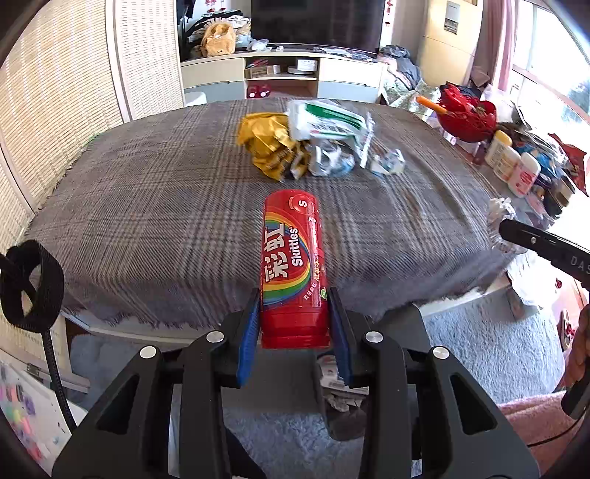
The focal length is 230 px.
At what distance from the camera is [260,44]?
1.102 metres

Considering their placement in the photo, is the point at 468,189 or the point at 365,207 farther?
the point at 468,189

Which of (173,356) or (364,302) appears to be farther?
(364,302)

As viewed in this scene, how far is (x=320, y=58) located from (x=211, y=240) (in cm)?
152.6

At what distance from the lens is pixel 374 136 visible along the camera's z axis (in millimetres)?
398

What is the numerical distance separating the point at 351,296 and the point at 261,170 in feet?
0.645

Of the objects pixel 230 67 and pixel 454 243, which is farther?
pixel 230 67

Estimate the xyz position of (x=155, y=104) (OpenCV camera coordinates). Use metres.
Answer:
(-0.594, -0.569, 0.707)

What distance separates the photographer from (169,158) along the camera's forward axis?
0.323m

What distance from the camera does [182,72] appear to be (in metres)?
1.088

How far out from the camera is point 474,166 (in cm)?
37.2

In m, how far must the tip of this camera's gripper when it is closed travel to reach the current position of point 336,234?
0.114

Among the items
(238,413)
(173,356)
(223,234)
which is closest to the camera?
(173,356)

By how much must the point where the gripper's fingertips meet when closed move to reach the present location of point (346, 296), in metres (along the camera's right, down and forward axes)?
(0.058, 0.031, 0.116)

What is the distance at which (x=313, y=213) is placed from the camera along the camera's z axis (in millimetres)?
132

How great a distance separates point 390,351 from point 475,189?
1.339 feet

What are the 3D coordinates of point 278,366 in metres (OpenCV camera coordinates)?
(-0.040, 0.302, 0.471)

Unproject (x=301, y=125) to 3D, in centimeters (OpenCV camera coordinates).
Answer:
(0.6, -12.2, 22.6)

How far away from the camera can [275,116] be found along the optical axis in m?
0.241

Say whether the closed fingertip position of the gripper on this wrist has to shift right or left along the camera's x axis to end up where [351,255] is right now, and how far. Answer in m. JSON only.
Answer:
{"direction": "right", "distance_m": 0.054}

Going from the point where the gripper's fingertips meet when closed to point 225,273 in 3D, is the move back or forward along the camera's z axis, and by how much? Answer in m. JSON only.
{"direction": "forward", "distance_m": 0.067}

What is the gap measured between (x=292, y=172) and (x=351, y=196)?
79 millimetres

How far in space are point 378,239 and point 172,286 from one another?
0.214m

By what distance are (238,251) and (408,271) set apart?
181 mm

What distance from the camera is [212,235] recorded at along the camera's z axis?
0.729 ft

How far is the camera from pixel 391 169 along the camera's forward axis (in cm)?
29.5

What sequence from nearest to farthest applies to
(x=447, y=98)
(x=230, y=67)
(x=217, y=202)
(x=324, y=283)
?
(x=324, y=283) < (x=217, y=202) < (x=447, y=98) < (x=230, y=67)
